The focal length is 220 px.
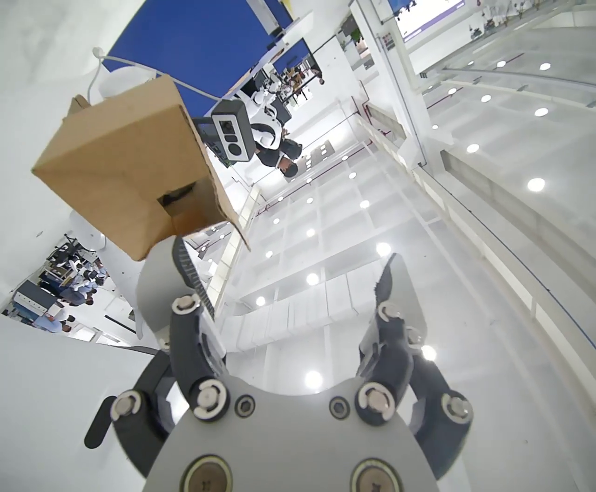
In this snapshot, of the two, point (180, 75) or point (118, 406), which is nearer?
point (118, 406)

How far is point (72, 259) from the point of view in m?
4.512

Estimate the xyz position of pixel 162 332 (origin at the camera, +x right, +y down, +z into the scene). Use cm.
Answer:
(-5.0, 3.2, 8.6)

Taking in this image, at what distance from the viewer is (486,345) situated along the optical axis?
4.097 metres

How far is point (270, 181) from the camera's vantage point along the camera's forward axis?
864.9 centimetres

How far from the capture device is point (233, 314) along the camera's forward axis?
754.3cm

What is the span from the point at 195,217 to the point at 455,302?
236.57 inches

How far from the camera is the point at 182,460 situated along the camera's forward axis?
0.048 meters

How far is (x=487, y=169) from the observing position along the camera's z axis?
4496 mm

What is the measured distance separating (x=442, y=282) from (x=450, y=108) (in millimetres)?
5029

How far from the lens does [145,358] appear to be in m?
0.396

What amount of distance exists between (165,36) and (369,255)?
261.72 inches

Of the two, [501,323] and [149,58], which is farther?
[501,323]

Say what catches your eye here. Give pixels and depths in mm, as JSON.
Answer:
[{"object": "carton", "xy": [122, 158], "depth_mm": 114}]

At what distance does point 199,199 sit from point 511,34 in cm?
817.3

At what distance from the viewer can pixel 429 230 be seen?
19.231ft

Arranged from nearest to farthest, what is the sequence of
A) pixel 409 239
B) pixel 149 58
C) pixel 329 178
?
pixel 149 58
pixel 409 239
pixel 329 178

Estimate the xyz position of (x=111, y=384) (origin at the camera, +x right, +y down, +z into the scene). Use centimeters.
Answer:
(-28.2, 20.8, 33.1)
